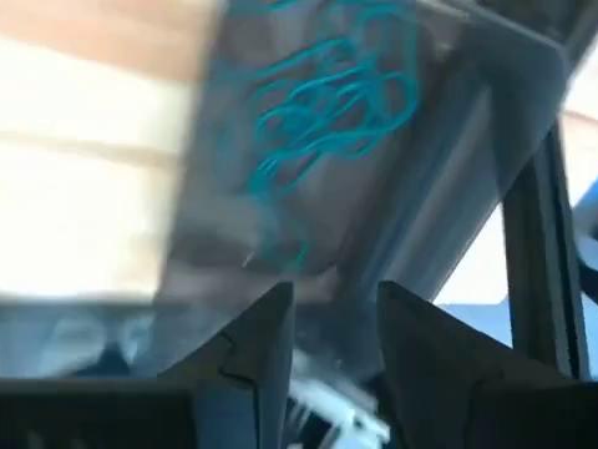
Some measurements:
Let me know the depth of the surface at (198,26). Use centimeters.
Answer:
The camera sees the surface at (198,26) at a depth of 18.4 cm.
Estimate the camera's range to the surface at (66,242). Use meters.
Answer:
The depth of the surface at (66,242) is 0.228 m.
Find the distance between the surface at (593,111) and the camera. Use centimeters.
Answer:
The distance from the camera to the surface at (593,111) is 28.9 cm.
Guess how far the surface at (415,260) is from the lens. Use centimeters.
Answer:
In camera coordinates, the surface at (415,260) has a depth of 29.3 cm.
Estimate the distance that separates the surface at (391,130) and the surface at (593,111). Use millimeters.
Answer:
The actual distance between the surface at (391,130) and the surface at (593,111) is close to 163 mm.
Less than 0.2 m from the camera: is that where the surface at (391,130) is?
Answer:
No
